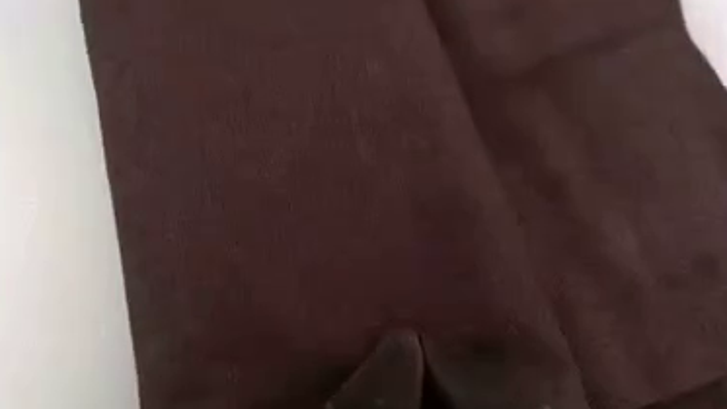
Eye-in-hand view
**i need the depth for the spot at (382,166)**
It's roughly 12.3 cm from the lens.

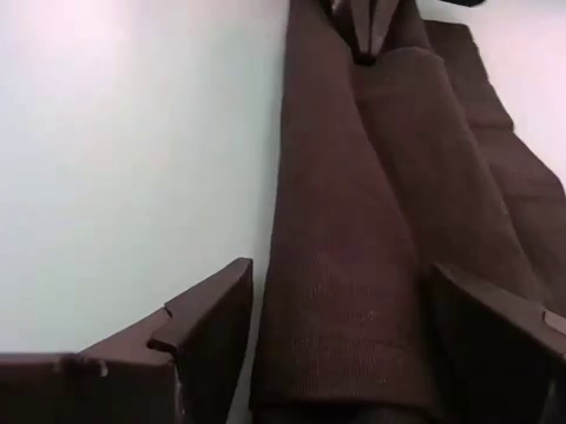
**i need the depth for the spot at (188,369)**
It's roughly 6.5 cm from the lens.

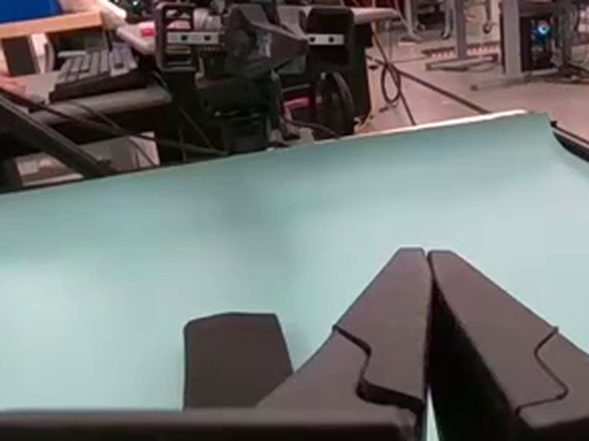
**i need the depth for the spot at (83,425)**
It's roughly 3.7 cm from the lens.

